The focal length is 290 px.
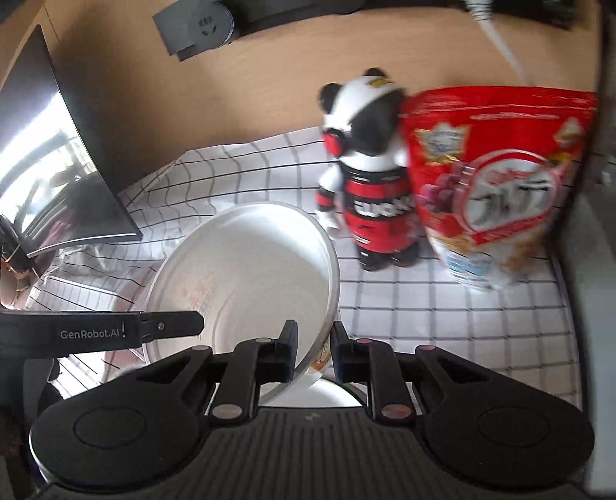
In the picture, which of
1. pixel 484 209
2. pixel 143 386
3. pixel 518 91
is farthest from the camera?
pixel 484 209

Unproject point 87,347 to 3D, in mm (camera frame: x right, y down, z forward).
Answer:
(-106, 42, 99)

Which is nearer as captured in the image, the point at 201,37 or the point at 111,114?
the point at 201,37

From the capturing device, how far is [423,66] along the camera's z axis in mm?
254

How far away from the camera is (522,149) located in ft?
0.672

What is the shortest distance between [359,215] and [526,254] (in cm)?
20.3

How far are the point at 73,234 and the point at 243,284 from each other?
23.63 inches

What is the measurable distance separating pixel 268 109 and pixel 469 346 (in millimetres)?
388

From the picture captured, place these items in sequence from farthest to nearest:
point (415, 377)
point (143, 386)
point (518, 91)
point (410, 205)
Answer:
point (410, 205)
point (518, 91)
point (415, 377)
point (143, 386)

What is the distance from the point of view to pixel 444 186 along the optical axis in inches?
9.22

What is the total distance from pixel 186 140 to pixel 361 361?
439 mm

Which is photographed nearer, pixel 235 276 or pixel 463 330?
pixel 235 276

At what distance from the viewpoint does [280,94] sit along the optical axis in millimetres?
323

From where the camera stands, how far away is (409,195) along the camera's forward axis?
27.5 centimetres

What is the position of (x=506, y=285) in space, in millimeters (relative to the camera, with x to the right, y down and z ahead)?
(244, 34, 303)

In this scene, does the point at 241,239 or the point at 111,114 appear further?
the point at 111,114

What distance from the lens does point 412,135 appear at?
0.690 feet

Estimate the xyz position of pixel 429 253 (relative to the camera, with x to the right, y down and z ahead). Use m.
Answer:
(0.161, -0.007, 0.378)

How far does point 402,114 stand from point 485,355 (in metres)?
0.269

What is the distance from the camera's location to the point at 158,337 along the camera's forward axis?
153 mm

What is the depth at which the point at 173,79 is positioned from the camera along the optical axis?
31.8cm

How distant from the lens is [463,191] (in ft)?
0.766

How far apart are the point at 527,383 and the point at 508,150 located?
251 mm
